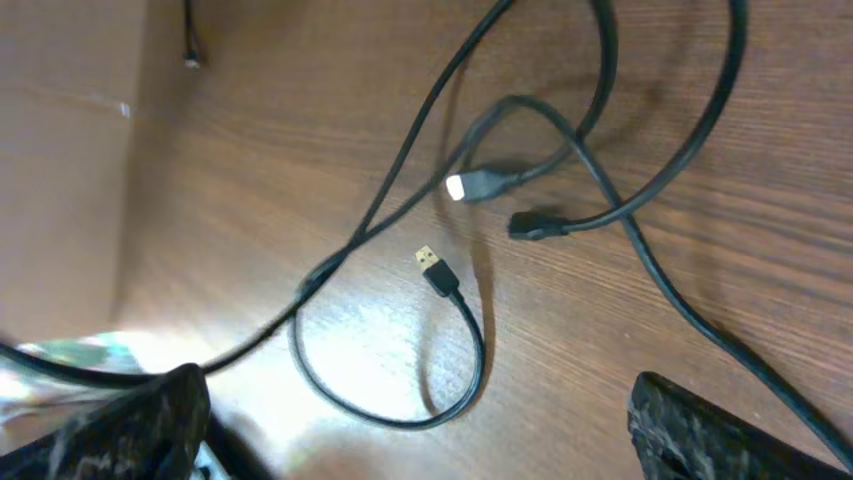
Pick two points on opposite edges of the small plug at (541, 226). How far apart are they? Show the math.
Real span ~ 3.2 cm
Edge pixels: (508, 226), (564, 226)
Span in the image = 564 - 508 = 56 px
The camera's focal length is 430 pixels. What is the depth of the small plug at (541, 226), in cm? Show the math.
Distance from the camera = focal length * real span / span in the image = 430 * 3.2 / 56 = 24.6 cm
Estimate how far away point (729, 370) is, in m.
0.183
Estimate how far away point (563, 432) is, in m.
0.231
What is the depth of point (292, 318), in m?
0.402
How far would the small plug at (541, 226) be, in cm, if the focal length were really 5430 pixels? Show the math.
Distance from the camera = focal length * real span / span in the image = 5430 * 3.2 / 56 = 310.3 cm
